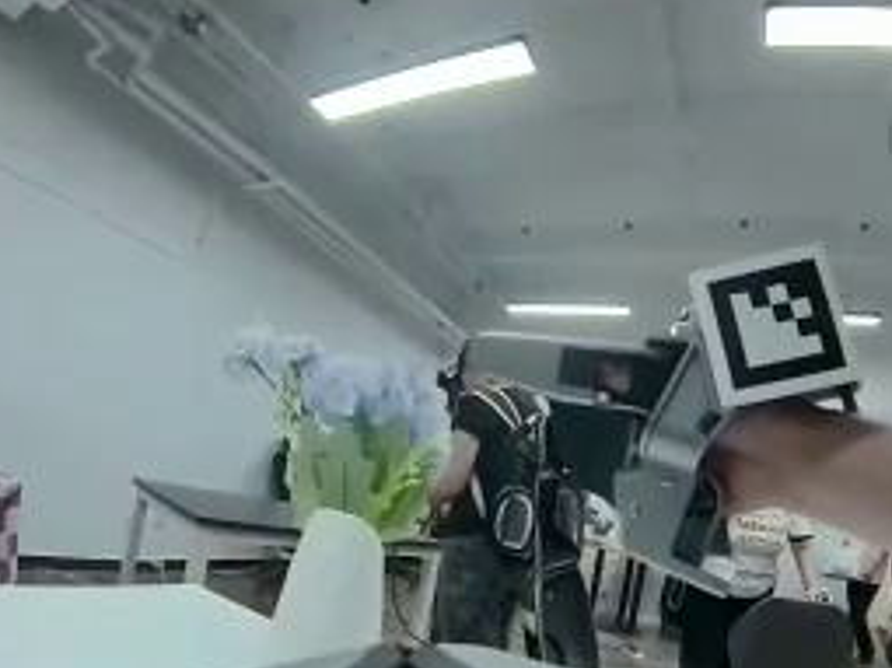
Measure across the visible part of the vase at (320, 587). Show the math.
Real span ~ 6.2 cm
Edge pixels: (285, 587), (383, 587)
Span in the image = 383 - 285 = 98 px
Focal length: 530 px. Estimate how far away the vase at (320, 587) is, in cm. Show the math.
Distance = focal length * real span / span in the image = 530 * 6.2 / 98 = 33.5 cm
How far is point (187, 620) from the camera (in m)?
0.65
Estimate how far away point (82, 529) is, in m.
2.95
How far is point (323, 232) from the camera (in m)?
4.01
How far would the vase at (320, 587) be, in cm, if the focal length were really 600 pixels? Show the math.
Distance = focal length * real span / span in the image = 600 * 6.2 / 98 = 38.0 cm
